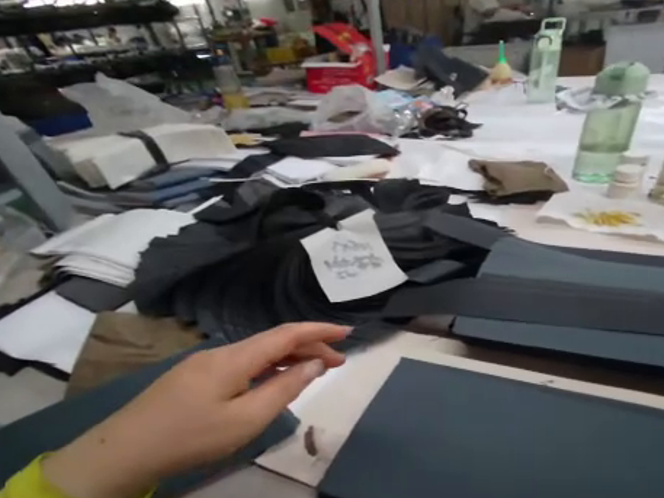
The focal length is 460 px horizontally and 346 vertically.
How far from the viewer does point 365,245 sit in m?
0.462

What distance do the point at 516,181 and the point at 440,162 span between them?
0.189m

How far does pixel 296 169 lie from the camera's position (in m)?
0.799

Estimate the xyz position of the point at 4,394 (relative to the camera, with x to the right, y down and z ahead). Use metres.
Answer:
(-0.277, 0.169, 0.407)

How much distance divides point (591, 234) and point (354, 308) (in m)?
0.319

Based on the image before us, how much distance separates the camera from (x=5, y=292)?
576mm

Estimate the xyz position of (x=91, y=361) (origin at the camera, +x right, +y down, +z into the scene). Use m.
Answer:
(-0.208, 0.133, 0.413)

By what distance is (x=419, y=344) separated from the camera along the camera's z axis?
15.00 inches

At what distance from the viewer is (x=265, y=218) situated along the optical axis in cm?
54.1

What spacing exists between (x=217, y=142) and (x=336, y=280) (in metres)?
0.530

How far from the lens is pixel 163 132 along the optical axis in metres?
0.854

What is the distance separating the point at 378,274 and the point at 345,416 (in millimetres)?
182

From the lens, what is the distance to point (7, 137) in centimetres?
66.1

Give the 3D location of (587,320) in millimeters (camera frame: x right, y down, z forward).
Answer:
(203, 76, 334)

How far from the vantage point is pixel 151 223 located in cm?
63.3

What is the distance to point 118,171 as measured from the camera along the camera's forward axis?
0.827 metres
